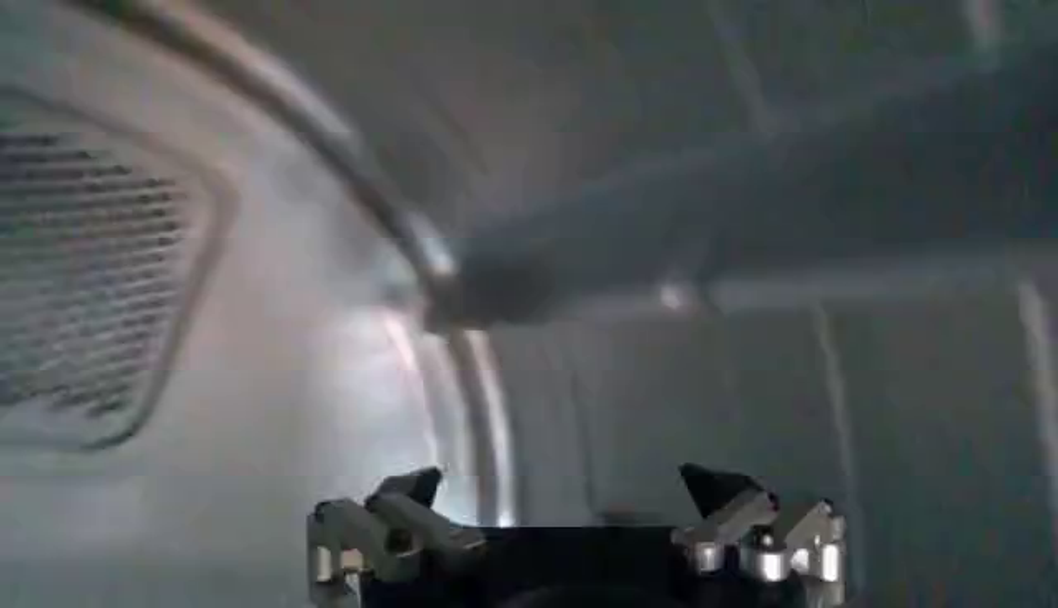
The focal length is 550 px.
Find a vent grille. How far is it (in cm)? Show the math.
Location: (83, 281)
Edge pixels: (116, 121), (116, 445)
Apparent size = 445 - 121 = 324 px
Physical size ≈ 15.8 cm
Depth = focal length × physical size / apparent size = 550 × 15.8 / 324 = 26.8 cm
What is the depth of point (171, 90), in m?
0.266
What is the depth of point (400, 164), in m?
0.303
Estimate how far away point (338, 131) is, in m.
0.295
